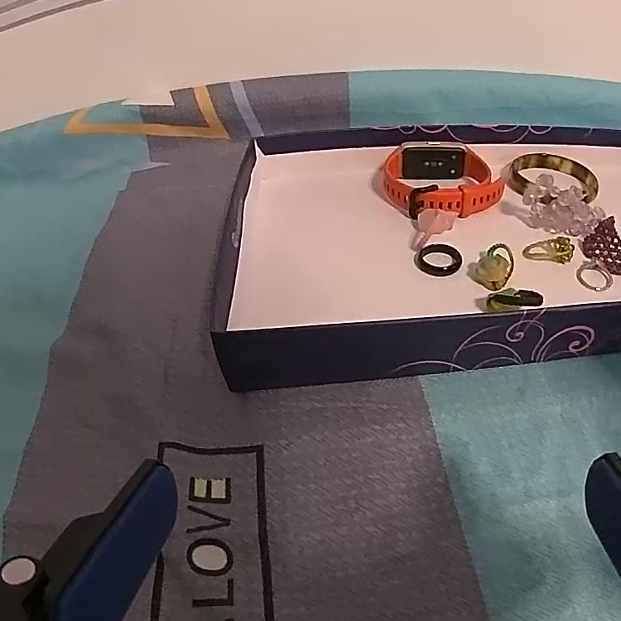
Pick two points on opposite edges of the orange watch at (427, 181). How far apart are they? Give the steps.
Actual size ≈ 7.2 cm
Opposite edges: (382, 181), (503, 181)
Size in the image = 503 − 382 = 121 px
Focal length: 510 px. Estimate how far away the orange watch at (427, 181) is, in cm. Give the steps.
Depth = focal length × actual size / size in the image = 510 × 7.2 / 121 = 30.3 cm
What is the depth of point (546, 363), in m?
0.209
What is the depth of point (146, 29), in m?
0.331
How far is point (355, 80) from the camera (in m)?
0.375
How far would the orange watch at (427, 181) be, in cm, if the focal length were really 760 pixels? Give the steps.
Depth = focal length × actual size / size in the image = 760 × 7.2 / 121 = 45.2 cm
